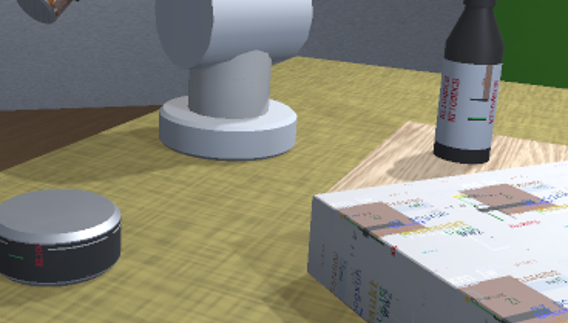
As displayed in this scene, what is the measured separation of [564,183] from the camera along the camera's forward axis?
0.53m

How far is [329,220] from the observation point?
18.08 inches

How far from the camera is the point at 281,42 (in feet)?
2.33

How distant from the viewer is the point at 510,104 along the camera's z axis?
3.308 feet

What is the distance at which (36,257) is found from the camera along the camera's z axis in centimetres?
43.3

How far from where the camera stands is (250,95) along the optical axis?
71.3 cm

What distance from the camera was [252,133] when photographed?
69.2cm

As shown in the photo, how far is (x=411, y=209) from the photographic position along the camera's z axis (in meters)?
0.46
